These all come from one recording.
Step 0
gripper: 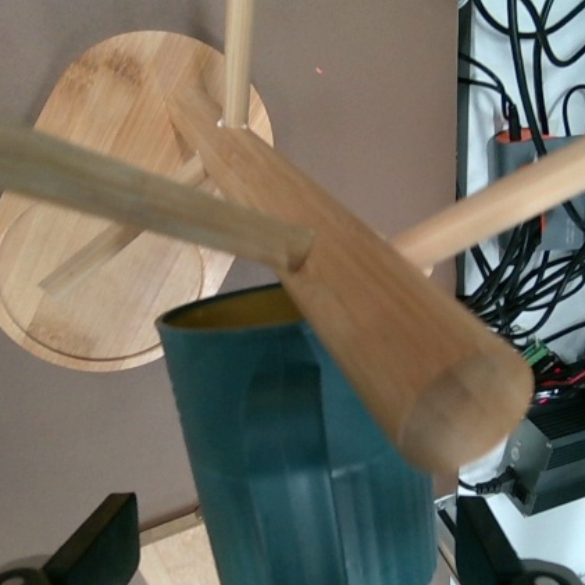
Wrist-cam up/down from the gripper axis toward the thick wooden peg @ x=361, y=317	up
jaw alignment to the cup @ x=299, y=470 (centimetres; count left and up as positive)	-0.4, 3.6
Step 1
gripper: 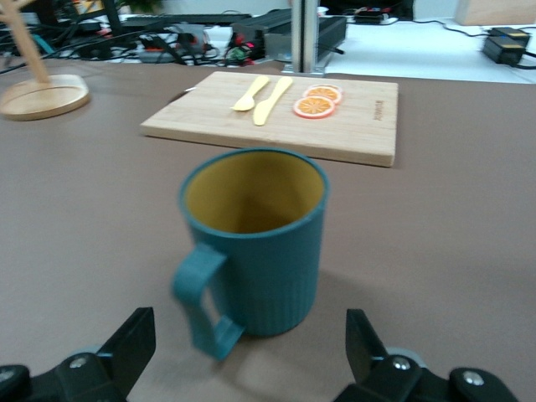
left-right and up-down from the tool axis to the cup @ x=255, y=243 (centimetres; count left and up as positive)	-0.3, 4.5
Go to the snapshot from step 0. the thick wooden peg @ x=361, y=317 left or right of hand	right
